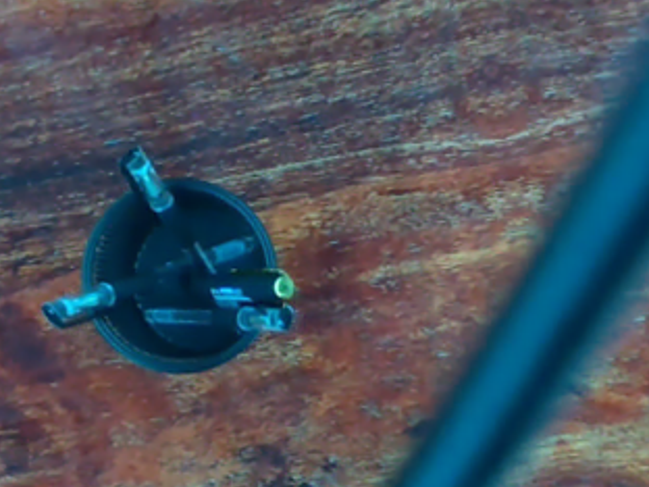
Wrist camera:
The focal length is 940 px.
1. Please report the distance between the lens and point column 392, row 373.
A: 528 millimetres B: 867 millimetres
A
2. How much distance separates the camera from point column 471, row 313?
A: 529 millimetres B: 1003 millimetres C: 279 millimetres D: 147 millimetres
A
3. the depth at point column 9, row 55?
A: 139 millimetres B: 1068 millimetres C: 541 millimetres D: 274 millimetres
C
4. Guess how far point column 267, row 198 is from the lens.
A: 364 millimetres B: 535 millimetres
B
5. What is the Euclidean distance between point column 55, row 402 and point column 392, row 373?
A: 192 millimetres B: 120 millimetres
A
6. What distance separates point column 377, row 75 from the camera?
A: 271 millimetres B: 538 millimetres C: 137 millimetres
B
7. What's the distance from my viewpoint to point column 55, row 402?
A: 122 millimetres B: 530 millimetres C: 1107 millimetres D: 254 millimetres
B
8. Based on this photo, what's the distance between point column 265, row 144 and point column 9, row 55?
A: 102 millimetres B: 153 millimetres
B
